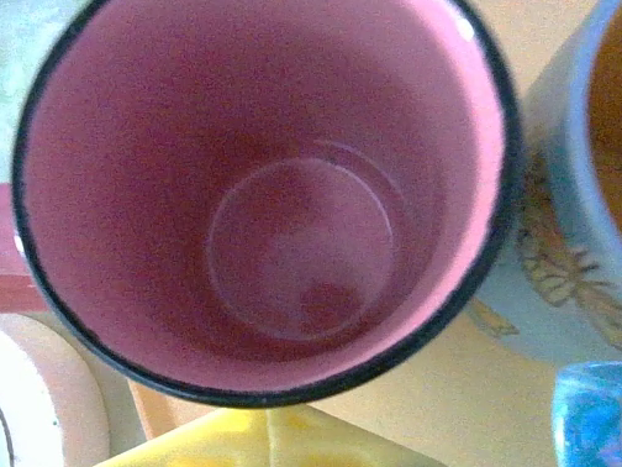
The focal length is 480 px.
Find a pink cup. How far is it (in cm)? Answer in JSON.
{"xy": [267, 155], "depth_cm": 14.8}
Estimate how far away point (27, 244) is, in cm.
7.5
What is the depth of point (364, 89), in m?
0.112
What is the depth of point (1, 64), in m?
0.239
